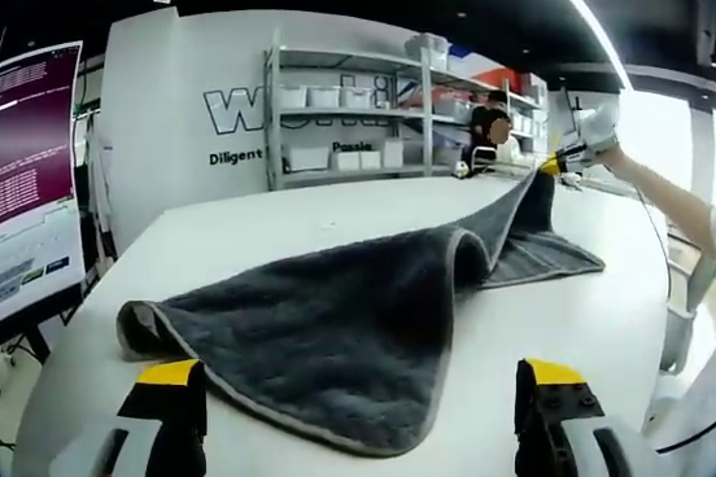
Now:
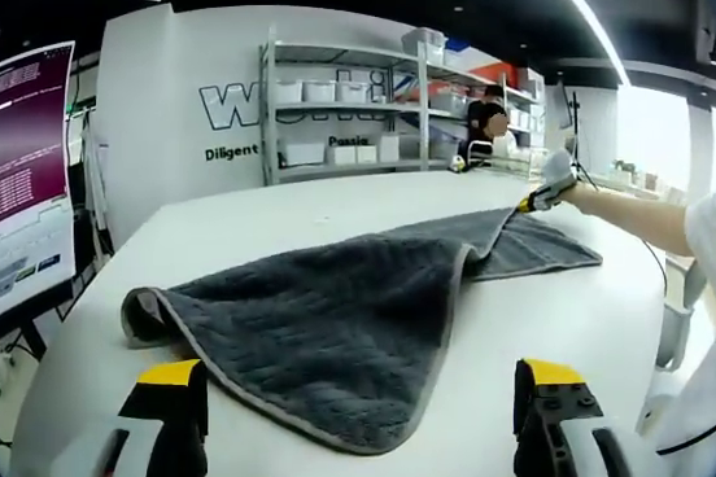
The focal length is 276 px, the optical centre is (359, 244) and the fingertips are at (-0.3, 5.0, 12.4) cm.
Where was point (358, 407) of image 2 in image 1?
[374, 411]
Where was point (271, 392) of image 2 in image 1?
[284, 402]
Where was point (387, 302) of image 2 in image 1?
[389, 307]
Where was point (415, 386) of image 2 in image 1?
[426, 387]
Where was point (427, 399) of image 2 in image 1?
[438, 400]
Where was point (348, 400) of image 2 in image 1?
[363, 405]
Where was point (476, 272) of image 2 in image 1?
[481, 280]
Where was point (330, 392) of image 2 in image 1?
[343, 398]
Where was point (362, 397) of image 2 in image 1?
[377, 400]
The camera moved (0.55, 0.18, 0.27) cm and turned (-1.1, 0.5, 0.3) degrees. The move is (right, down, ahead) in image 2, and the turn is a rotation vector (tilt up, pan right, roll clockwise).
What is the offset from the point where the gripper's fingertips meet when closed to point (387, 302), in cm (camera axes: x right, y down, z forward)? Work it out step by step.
Same point in image 1: (389, 307)
Lens distortion: small
Without the rotation = (389, 307) rotated by (1.1, -0.5, -0.3) degrees = (387, 301)
Parallax in y = 301 − 302 = -1 px, too small to triangulate
Depth ≈ 23.2 cm
Right of the camera = (x − centre x) × depth ÷ focal length = (387 − 359) × 23.2 ÷ 276 = 2.4 cm
Down from the camera = (y − centre y) × depth ÷ focal length = (302 − 244) × 23.2 ÷ 276 = 4.9 cm
Offset = (right, down, depth) − fingertips = (2.4, 4.9, 23.2) − (-0.3, 5.0, 12.4) = (2.7, -0.1, 10.8) cm
Would the fingertips close on that exact spot? no
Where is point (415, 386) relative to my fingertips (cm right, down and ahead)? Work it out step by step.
Same point in image 1: (426, 387)
Lens distortion: too large to triangulate
Depth ≈ 16.8 cm
Right of the camera ≈ 3.9 cm
Down from the camera ≈ 9.8 cm
Offset = (right, down, depth) − fingertips = (3.9, 9.8, 16.8) − (-0.3, 5.0, 12.4) = (4.2, 4.8, 4.4) cm
Would the fingertips close on that exact spot? no
